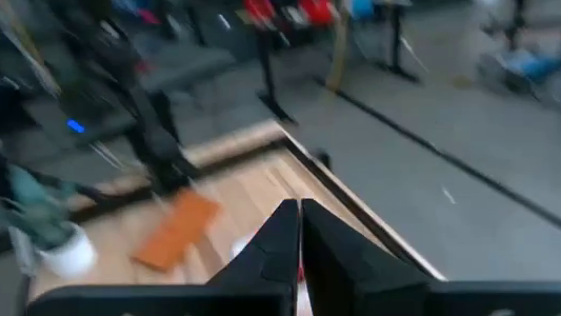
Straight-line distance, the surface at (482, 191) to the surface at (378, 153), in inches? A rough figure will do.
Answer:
About 27 inches, straight-line.
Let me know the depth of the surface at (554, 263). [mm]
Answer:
Depth: 1634 millimeters.
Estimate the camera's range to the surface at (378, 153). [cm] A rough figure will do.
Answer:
Somewhere near 248 centimeters.
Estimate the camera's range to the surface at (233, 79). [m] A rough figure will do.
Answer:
Around 3.97 meters.
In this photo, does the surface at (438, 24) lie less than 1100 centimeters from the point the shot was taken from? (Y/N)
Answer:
Y
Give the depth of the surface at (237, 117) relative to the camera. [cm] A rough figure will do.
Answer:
Close to 317 centimeters.
